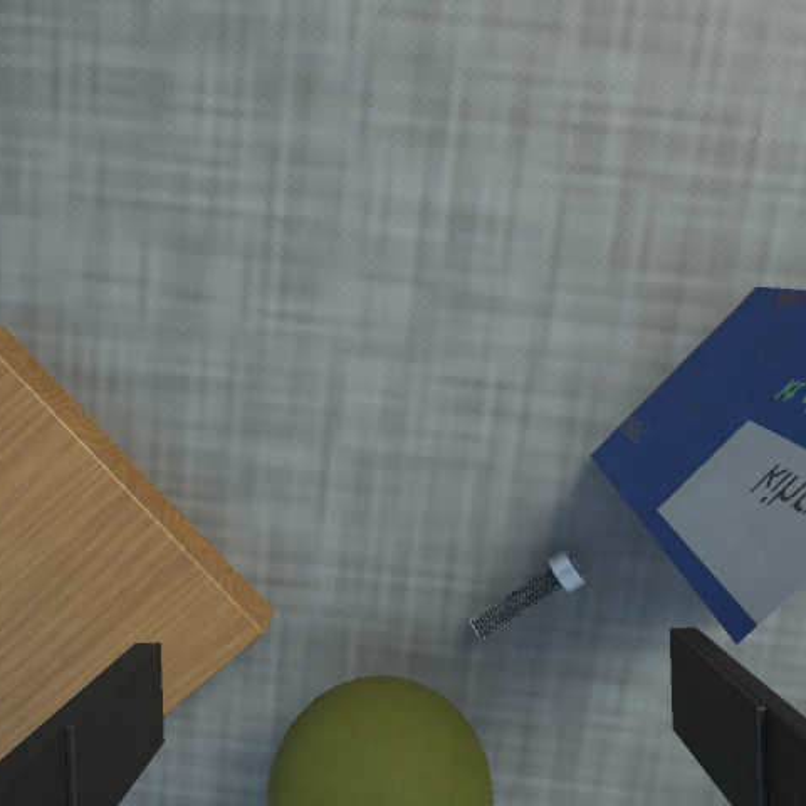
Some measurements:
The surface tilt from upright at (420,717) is 13°.
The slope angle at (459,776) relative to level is 63°.
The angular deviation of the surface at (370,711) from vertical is 14°.
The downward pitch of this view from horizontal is 80°.
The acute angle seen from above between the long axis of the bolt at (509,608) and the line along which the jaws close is 34°.
